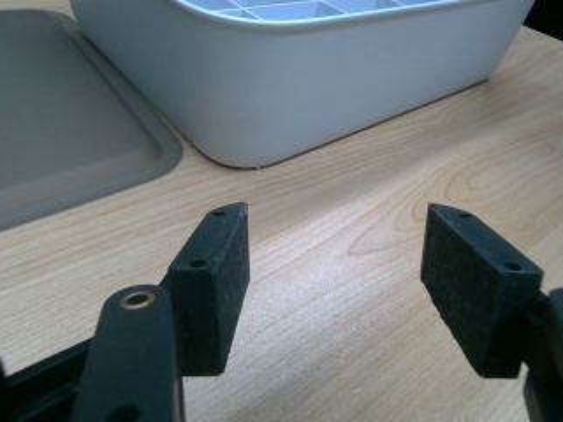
pixel <106, 327> range from camera (centimeters) = 6
camera-to-pixel <410, 394> distance (centimeters) = 13
distance camera to pixel <446, 130> (centimeters) = 26
Euclidean pixel <446, 130>–pixel <25, 58> (centimeters) = 28
pixel <410, 394> distance from pixel <106, 327> (centimeters) = 11
pixel <431, 71> depth beyond pixel <250, 326> (centimeters) = 11
pixel <416, 130> range from camera (centimeters) = 26
